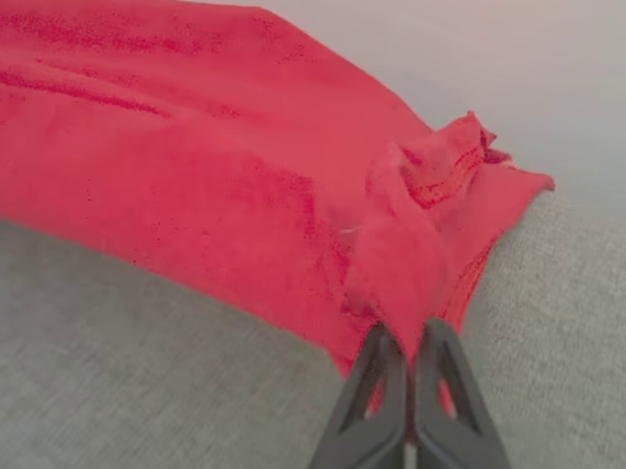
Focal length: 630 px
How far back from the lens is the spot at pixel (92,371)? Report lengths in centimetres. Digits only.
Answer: 18.5
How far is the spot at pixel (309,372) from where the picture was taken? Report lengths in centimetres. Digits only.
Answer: 18.5
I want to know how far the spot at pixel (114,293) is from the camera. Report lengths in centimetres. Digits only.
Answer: 20.1
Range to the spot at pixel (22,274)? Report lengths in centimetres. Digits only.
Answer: 20.5
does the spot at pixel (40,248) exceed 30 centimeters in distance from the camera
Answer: No
